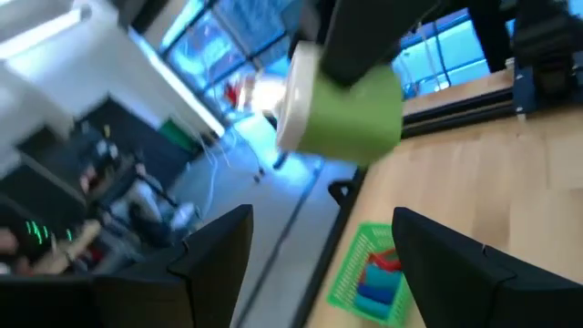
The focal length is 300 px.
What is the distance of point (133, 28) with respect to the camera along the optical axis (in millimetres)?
4238

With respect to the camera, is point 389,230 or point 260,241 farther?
point 260,241

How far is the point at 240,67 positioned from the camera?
14.526 feet

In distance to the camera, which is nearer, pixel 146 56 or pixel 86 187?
pixel 86 187

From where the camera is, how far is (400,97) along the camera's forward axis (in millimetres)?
99

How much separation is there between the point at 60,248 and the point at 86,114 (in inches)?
96.63

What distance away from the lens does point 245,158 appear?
3944mm

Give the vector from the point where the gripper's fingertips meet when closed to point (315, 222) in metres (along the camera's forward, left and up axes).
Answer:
(2.017, -0.144, -0.381)

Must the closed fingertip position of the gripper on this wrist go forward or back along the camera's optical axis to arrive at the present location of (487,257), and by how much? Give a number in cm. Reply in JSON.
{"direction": "back", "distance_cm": 4.3}

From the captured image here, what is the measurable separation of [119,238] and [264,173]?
61.04 inches

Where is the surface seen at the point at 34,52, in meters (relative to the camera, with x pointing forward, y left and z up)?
(3.785, 3.369, 1.488)

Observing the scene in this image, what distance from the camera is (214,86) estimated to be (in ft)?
15.840

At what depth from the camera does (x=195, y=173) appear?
4.835 m

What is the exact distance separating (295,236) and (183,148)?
3.698 metres

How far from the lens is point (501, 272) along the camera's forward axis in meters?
0.060

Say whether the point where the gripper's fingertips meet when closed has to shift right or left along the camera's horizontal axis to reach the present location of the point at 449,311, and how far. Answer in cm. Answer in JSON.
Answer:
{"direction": "right", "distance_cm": 2.9}

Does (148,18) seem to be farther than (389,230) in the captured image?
Yes

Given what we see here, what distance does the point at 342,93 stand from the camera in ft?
0.313

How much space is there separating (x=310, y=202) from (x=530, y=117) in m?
1.875

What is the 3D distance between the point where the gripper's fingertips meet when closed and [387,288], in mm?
383

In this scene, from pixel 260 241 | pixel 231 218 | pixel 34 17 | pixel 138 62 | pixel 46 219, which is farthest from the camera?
pixel 138 62

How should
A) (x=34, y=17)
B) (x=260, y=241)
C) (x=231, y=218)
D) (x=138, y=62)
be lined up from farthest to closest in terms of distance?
(x=138, y=62)
(x=34, y=17)
(x=260, y=241)
(x=231, y=218)

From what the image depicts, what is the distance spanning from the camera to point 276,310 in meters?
1.750

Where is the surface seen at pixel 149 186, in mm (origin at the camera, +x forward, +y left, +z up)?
(3545, 1742, -231)

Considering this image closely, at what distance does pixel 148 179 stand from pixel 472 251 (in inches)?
152.04

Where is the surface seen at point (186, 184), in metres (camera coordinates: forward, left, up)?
(4.726, 1.731, -0.278)

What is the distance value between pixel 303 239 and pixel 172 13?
3795 mm
